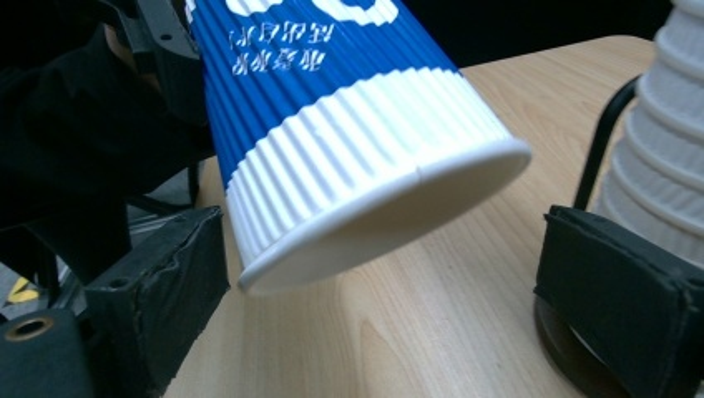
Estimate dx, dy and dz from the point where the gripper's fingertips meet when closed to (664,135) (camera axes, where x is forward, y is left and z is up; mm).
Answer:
(0, -90, 27)

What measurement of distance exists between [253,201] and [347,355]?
0.16m

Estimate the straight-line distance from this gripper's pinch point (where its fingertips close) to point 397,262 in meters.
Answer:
0.15

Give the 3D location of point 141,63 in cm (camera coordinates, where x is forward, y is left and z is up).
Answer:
(10.8, 6.3, 4.1)

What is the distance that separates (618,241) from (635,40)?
0.61 metres

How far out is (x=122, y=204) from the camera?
0.43 metres

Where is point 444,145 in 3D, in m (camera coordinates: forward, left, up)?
(0.063, -0.016, 0.009)

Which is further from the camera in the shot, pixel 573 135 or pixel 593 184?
pixel 573 135

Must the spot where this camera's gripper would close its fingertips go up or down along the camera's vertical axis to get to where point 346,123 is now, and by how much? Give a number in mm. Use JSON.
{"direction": "up", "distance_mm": 20}

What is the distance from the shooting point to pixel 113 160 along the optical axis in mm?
270

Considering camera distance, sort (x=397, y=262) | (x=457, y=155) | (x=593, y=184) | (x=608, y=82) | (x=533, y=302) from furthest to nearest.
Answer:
1. (x=608, y=82)
2. (x=397, y=262)
3. (x=533, y=302)
4. (x=593, y=184)
5. (x=457, y=155)

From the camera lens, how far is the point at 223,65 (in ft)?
0.28

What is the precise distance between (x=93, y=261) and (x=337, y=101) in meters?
0.48

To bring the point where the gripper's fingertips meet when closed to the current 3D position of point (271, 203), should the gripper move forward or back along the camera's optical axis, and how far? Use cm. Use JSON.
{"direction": "back", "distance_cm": 4.2}

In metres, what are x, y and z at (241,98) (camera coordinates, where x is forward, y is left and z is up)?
(0.079, 0.024, 0.022)

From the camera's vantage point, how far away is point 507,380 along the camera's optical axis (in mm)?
181

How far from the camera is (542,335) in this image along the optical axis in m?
0.19

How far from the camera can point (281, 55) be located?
0.07 meters

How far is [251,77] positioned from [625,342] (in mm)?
90

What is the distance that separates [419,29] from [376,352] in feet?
0.57

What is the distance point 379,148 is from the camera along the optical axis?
6.3 centimetres

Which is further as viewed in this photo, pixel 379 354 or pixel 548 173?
pixel 548 173

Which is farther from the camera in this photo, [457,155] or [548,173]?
[548,173]

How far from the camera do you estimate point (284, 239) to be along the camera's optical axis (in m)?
0.07

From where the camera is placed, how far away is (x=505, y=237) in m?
0.26

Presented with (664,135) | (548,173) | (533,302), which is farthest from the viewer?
(548,173)
